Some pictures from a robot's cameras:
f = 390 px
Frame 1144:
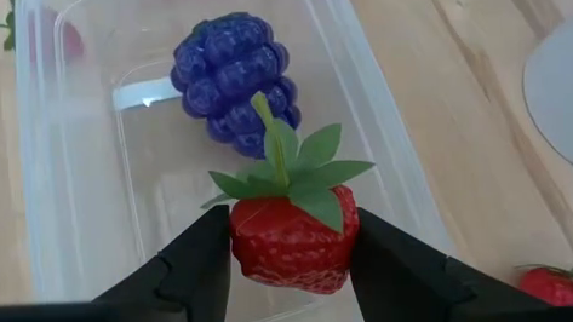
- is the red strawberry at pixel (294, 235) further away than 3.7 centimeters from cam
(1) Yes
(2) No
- 1
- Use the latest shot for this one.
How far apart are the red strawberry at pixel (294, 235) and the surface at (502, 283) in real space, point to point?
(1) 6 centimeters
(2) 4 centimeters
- 2
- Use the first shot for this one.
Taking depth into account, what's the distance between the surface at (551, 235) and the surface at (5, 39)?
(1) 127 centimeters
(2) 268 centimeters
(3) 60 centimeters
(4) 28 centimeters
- 4
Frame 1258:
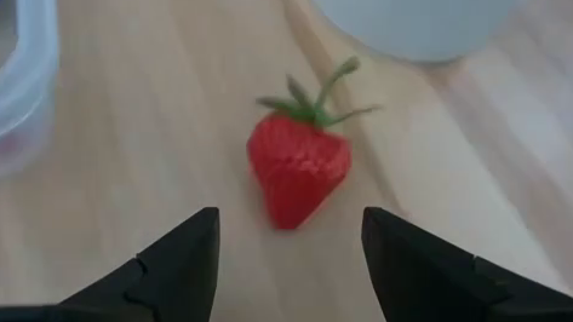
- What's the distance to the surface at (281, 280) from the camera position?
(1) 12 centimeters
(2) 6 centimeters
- 1
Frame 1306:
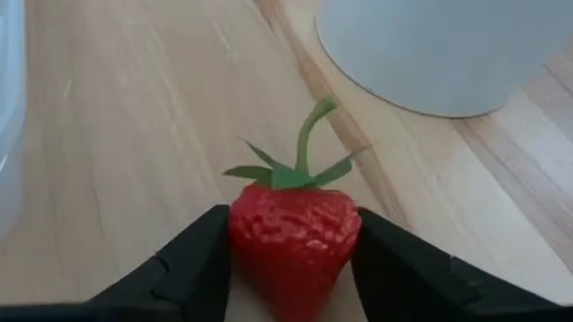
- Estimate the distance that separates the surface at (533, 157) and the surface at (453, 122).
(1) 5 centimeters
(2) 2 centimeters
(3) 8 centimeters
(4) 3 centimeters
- 4
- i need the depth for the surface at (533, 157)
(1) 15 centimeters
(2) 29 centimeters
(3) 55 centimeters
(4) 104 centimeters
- 1
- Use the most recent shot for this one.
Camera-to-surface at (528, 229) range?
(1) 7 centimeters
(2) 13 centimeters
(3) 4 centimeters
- 2
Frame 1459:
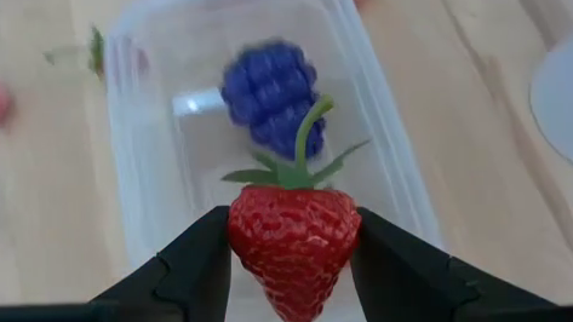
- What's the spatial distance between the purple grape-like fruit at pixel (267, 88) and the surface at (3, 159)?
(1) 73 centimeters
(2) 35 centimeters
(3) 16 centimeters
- 3
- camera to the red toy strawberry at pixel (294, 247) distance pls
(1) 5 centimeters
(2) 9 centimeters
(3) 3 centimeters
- 2
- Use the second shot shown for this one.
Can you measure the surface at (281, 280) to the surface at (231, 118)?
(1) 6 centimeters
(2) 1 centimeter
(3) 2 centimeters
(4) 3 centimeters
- 1
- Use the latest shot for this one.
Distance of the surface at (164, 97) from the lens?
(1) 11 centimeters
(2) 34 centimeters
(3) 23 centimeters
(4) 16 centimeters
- 3
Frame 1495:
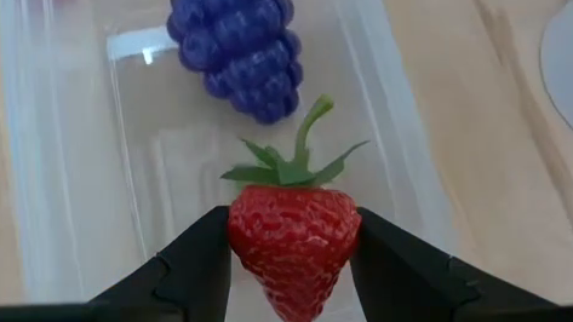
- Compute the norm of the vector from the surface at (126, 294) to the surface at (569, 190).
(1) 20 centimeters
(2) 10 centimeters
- 1
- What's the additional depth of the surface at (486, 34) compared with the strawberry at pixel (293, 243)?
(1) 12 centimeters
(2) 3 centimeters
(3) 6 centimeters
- 1
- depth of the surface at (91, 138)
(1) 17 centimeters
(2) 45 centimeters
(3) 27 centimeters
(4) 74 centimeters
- 1
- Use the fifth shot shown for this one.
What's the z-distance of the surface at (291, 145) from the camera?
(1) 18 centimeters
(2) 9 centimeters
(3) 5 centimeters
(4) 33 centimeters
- 1
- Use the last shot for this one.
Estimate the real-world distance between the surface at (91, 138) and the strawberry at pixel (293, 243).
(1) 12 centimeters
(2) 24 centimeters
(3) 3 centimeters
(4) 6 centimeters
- 1
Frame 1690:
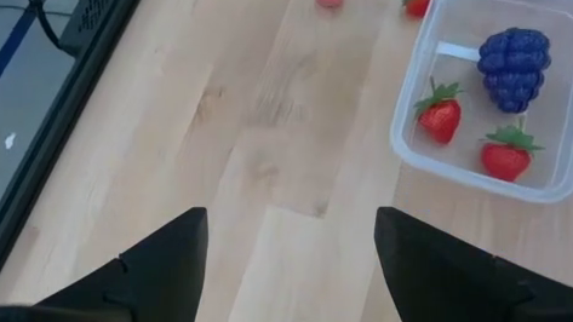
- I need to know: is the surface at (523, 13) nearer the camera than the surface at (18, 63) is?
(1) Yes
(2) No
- 1
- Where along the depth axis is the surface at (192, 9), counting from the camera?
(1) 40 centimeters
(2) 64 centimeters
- 1
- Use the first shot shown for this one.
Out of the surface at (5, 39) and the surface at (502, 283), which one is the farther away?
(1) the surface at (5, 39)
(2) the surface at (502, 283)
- 1
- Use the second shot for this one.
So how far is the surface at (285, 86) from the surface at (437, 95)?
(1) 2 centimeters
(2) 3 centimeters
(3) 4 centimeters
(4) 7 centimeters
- 4
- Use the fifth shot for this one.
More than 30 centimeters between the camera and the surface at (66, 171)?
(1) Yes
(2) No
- 2
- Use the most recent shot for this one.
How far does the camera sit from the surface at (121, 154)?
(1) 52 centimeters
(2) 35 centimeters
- 2
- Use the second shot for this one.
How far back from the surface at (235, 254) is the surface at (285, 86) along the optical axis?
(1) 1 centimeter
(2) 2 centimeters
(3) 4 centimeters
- 3
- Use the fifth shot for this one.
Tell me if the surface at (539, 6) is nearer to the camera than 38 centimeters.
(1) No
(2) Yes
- 2
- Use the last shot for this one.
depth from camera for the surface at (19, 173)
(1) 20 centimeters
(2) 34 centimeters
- 2
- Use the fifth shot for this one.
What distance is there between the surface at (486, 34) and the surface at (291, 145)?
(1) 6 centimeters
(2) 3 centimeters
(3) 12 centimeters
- 3
